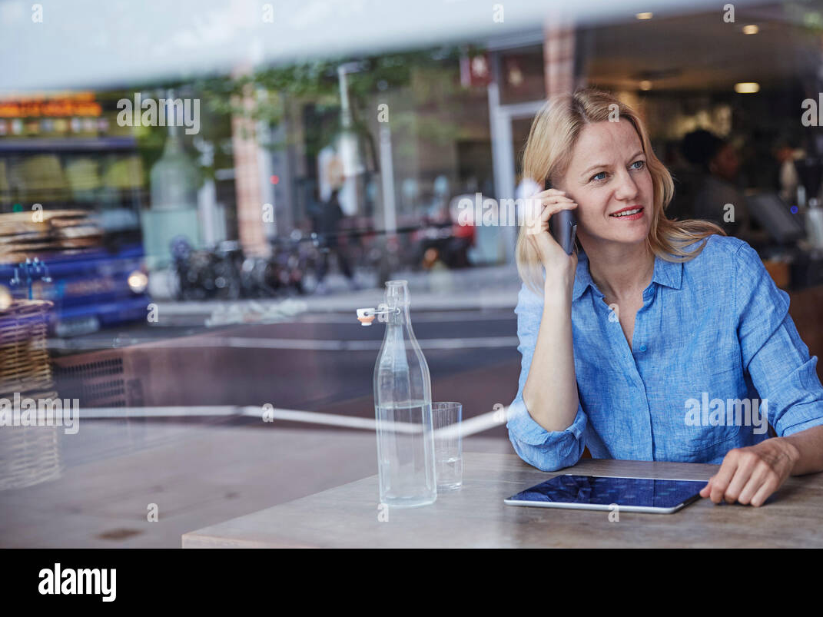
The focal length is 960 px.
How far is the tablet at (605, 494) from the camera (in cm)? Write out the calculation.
Opposite edges: (524, 489), (699, 497)
Physical size ~ 26.6 cm
Size in pixels = sqrt((699 - 524)**2 + (497 - 489)**2) = 175 px
Depth = focal length * physical size / size in pixels = 960 * 26.6 / 175 = 145.9 cm
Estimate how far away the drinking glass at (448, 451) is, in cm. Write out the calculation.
Opposite edges: (446, 401), (448, 490)
Physical size ~ 14.9 cm
Size in pixels = sqrt((448 - 446)**2 + (490 - 401)**2) = 89 px
Depth = focal length * physical size / size in pixels = 960 * 14.9 / 89 = 160.7 cm
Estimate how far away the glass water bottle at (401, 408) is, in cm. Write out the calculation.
Opposite edges: (388, 281), (415, 506)
Physical size ~ 36.8 cm
Size in pixels = sqrt((415 - 388)**2 + (506 - 281)**2) = 227 px
Depth = focal length * physical size / size in pixels = 960 * 36.8 / 227 = 155.6 cm
